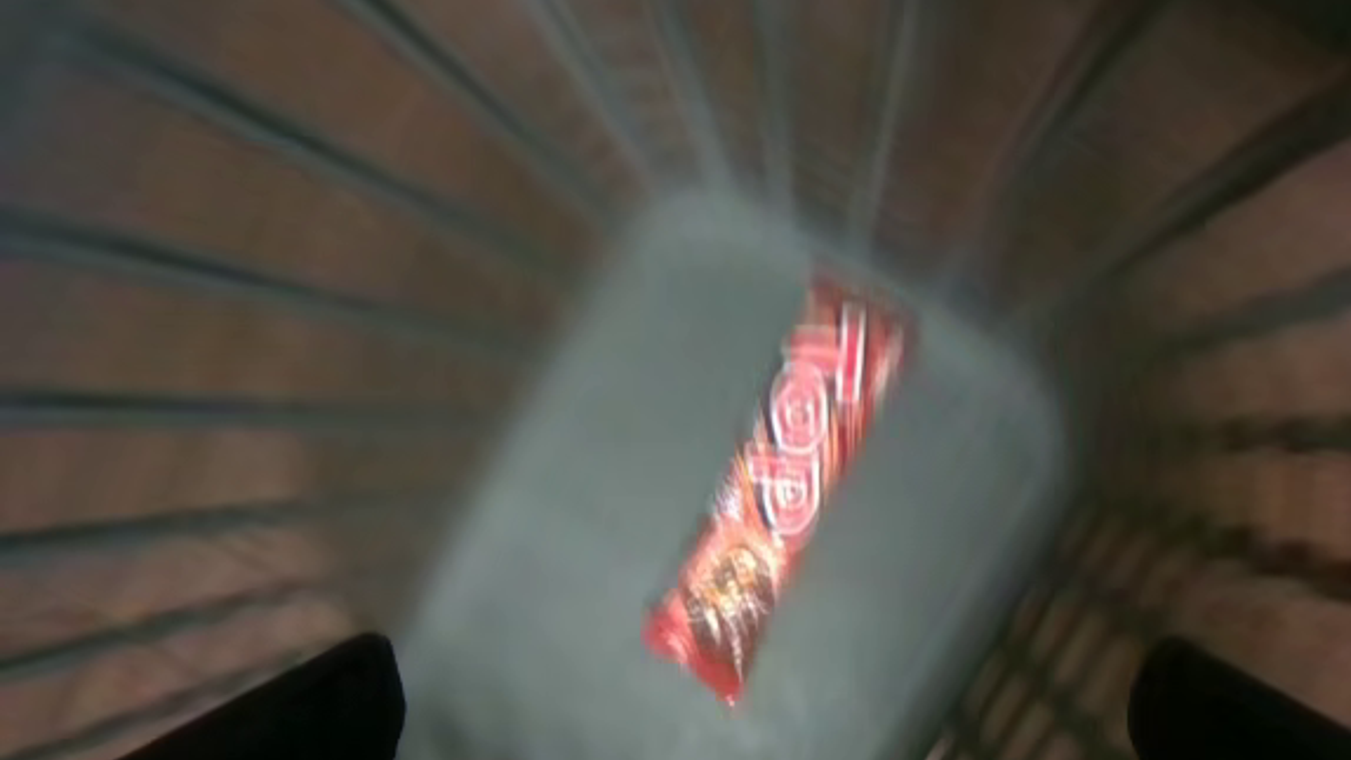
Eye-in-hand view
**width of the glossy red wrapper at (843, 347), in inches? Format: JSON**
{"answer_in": 1.8}

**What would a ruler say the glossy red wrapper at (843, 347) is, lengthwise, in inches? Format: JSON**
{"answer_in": 7.4}

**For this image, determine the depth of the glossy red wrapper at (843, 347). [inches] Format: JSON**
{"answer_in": 13.3}

